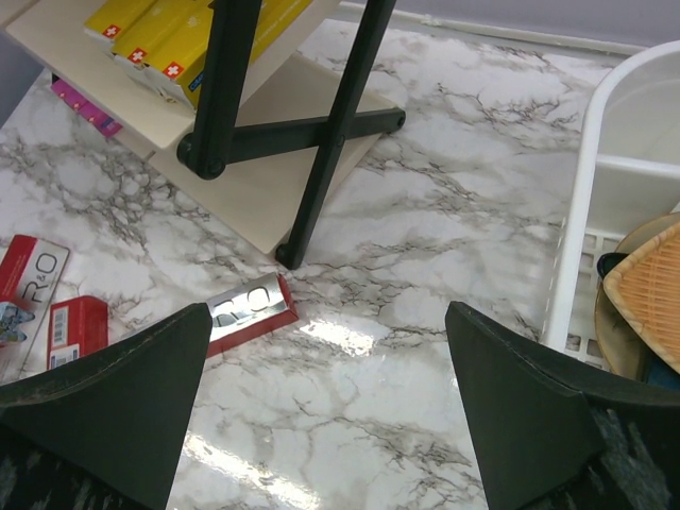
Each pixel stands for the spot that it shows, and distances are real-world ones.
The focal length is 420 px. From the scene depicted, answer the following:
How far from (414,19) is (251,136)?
0.40 metres

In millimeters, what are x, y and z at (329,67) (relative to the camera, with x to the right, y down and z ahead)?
(-18, -268, 587)

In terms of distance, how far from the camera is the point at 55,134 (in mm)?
636

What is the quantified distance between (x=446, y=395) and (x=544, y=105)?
36.6 cm

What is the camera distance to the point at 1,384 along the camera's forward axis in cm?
49.7

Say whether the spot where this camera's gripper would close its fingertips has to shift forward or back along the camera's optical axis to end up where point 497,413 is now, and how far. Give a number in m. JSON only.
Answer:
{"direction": "back", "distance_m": 0.048}

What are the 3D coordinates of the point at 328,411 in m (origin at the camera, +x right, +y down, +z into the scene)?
(-0.014, 0.158, 0.427)

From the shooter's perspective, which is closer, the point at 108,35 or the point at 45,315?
the point at 108,35

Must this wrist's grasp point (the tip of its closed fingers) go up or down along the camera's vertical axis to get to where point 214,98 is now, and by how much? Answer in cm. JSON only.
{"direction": "up", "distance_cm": 11.7}

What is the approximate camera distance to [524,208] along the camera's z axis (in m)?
0.46

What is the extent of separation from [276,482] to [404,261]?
0.26 metres

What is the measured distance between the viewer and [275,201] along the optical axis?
49.3 centimetres

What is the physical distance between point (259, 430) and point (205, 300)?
163 millimetres

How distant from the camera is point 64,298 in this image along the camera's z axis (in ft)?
1.74

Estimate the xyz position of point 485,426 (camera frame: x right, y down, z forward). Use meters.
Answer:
(0.038, 0.045, 0.110)

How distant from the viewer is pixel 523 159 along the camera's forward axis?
0.49 metres

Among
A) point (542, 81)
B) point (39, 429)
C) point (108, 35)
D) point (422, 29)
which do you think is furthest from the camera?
point (422, 29)

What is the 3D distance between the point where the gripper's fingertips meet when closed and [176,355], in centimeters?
5.2

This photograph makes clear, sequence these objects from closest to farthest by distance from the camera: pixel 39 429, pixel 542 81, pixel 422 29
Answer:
pixel 39 429 < pixel 542 81 < pixel 422 29

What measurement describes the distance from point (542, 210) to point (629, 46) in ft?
0.84

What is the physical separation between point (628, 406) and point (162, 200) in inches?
22.92

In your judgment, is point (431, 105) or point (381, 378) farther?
point (431, 105)

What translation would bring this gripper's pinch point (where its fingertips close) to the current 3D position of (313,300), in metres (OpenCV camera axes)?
(-0.026, 0.029, 0.322)

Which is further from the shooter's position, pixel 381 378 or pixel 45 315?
pixel 45 315

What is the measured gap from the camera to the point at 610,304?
376mm

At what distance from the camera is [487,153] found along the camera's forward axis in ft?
1.63

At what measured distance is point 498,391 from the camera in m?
0.10
